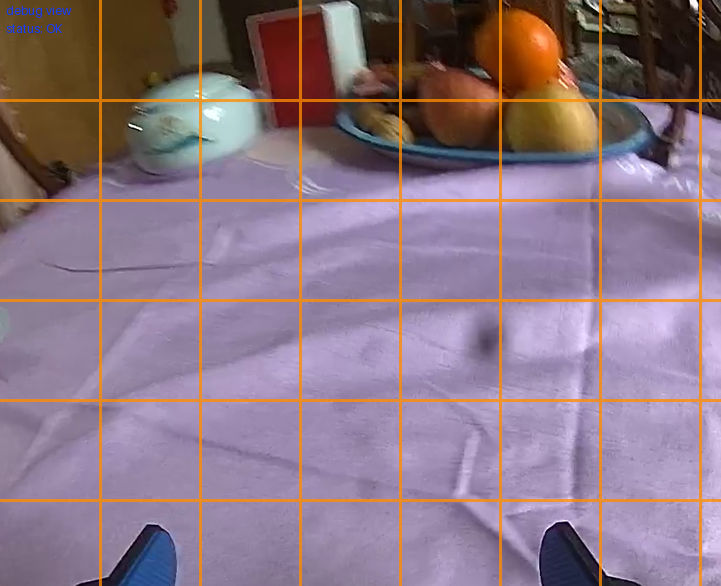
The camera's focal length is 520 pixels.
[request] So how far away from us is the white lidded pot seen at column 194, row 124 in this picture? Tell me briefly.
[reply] I'd say 0.464 m.
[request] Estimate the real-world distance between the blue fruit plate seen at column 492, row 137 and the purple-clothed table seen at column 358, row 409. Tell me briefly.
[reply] 0.303 m
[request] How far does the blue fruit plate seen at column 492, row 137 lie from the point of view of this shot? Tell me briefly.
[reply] Maybe 0.420 m.
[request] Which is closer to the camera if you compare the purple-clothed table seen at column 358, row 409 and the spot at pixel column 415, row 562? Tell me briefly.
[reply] the spot at pixel column 415, row 562
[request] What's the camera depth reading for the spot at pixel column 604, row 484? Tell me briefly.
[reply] Maybe 0.160 m.
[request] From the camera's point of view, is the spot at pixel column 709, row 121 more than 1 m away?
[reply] No
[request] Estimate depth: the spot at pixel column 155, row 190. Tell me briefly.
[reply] That's 0.469 m.
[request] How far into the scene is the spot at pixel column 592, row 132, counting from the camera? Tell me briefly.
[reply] Approximately 0.378 m.
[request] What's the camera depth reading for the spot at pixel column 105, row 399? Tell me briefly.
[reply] Depth: 0.231 m.
